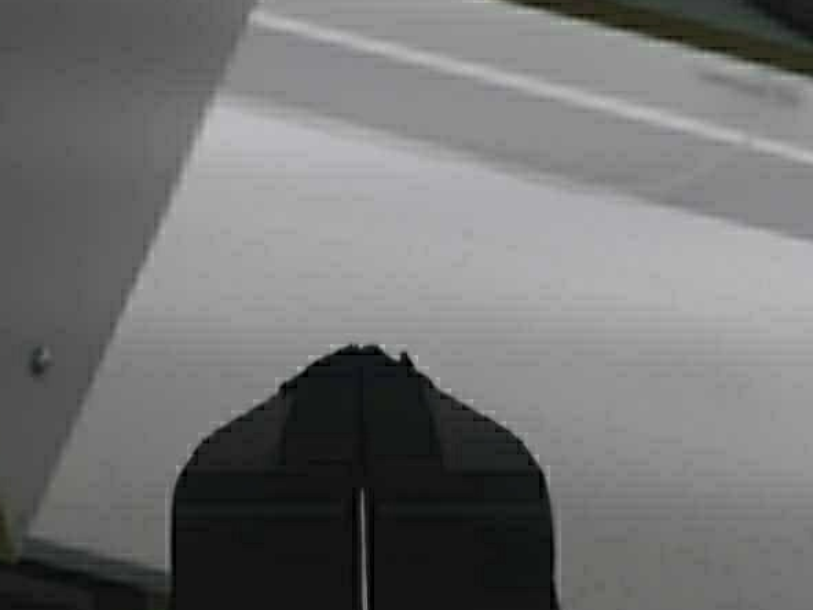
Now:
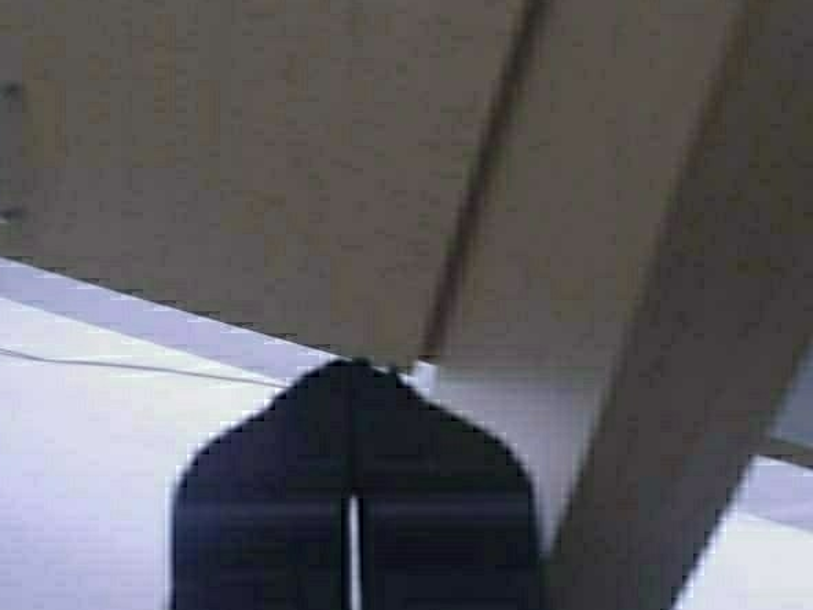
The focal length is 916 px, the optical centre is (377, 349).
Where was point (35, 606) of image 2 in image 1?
out of view
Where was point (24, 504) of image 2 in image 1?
out of view
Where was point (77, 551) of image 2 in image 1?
out of view
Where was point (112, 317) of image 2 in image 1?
out of view
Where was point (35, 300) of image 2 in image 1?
out of view
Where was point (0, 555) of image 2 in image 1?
out of view
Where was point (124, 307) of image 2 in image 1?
out of view
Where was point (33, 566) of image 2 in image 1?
out of view
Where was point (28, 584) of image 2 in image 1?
out of view
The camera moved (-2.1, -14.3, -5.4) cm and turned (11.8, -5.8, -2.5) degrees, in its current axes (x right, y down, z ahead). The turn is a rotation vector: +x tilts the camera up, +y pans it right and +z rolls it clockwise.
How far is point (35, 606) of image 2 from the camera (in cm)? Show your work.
In image 1: out of view, so can't triangulate
Estimated depth ≈ 76.0 cm
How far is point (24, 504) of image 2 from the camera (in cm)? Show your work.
In image 1: out of view, so can't triangulate
Estimated depth ≈ 84.5 cm
